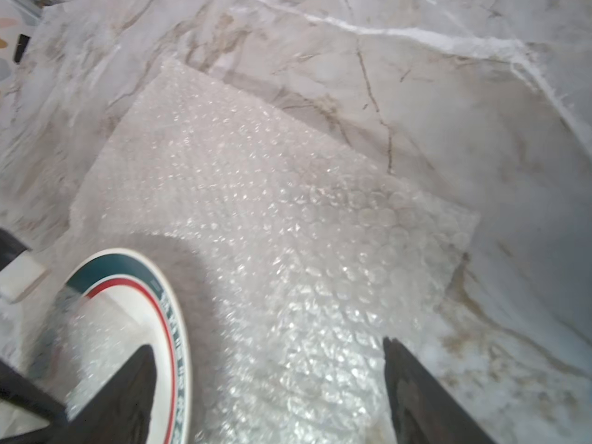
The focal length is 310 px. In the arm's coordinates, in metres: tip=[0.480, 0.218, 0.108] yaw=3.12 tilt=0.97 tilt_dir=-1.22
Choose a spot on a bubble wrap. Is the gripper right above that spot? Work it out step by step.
Bubble wrap: pixel (306, 254)
Going straight down, the gripper lands at: (351, 346)
Gap right in the picture ≈ -0.022 m
Gap up in the picture ≈ 0.048 m
Picture right, in the arm's axes = (cos(yaw), sin(yaw)) = (cos(3.12), sin(3.12)) = (-1.000, 0.022)
Picture up, in the arm's axes = (-sin(yaw), cos(yaw)) = (-0.022, -1.000)
Move = gap right · picture right + gap up · picture up = -0.022 · (-1.000, 0.022) + 0.048 · (-0.022, -1.000) = (0.021, -0.048) m
New position = tip + move = (0.480, 0.218) + (0.021, -0.048) = (0.501, 0.170) m
Length of the move = √(0.021² + (-0.048)²) = 0.052 m
Lined up (within 0.02 m)? 0.052 ≥ 0.02, so no
